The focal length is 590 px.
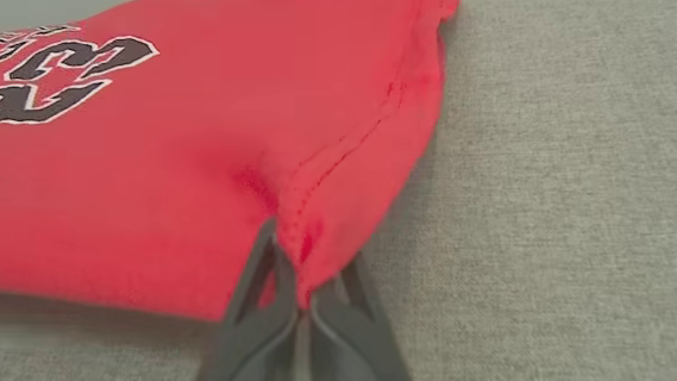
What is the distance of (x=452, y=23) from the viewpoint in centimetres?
24.9

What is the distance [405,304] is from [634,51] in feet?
0.44

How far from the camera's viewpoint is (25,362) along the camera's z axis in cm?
16.6

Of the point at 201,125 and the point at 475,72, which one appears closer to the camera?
the point at 201,125

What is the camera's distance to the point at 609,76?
0.697ft

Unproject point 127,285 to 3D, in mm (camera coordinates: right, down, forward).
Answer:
(-52, 23, 141)

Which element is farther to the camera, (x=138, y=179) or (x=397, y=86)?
(x=397, y=86)

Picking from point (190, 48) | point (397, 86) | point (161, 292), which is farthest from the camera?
point (190, 48)

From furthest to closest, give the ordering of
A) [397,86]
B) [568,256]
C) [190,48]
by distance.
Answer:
[190,48], [397,86], [568,256]

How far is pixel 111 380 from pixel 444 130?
0.430 feet

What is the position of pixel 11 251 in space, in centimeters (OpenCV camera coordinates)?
(-8.8, 1.6, 15.2)

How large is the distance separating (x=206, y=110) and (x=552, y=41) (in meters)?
0.14

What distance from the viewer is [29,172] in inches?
7.26

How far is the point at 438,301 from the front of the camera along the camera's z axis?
16.0 centimetres

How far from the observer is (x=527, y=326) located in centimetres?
15.3

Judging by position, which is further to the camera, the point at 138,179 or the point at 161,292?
the point at 138,179

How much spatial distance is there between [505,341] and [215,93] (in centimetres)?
12.7

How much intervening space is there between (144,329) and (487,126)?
128 millimetres

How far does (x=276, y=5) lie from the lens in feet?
0.85

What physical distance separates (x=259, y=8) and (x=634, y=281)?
0.19 metres

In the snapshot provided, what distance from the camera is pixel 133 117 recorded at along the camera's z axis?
20.4 centimetres

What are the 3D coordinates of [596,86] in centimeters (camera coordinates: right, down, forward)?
(8.9, -3.6, 20.9)

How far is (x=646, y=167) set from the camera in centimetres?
18.2
